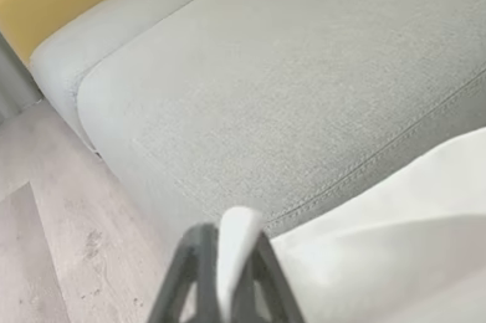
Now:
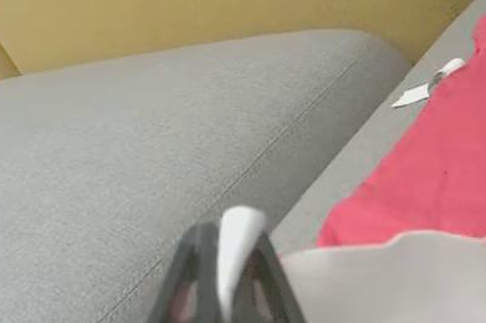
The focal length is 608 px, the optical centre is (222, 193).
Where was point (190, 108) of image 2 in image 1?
[423, 18]
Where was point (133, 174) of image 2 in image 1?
[361, 76]
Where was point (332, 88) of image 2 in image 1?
out of view
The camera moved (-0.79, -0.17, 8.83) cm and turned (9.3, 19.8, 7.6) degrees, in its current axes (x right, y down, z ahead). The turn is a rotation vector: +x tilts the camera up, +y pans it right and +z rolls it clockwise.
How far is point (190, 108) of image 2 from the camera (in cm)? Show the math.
Same point in image 1: (423, 18)
Lens distortion: small
With the camera's turn undone = (423, 18) rotated by (-9.3, -19.8, -7.6) degrees = (187, 117)
Parallax in y = 117 − 108 = 9 px, too small to triangulate
Depth ≈ 62.2 cm
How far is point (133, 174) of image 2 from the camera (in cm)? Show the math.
Same point in image 1: (361, 76)
Lens distortion: small
With the camera's turn undone = (361, 76) rotated by (-9.3, -19.8, -7.6) degrees = (138, 175)
Parallax in x = 138 − 133 = 5 px, too small to triangulate
Depth ≈ 55.1 cm
